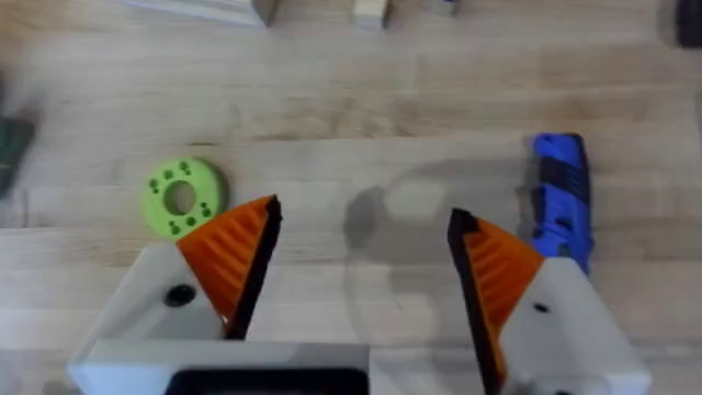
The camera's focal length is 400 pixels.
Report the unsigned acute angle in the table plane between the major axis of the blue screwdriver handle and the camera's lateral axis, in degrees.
86 deg
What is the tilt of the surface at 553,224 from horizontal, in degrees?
19 deg
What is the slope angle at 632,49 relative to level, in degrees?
0 deg
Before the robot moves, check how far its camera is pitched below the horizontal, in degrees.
83 deg
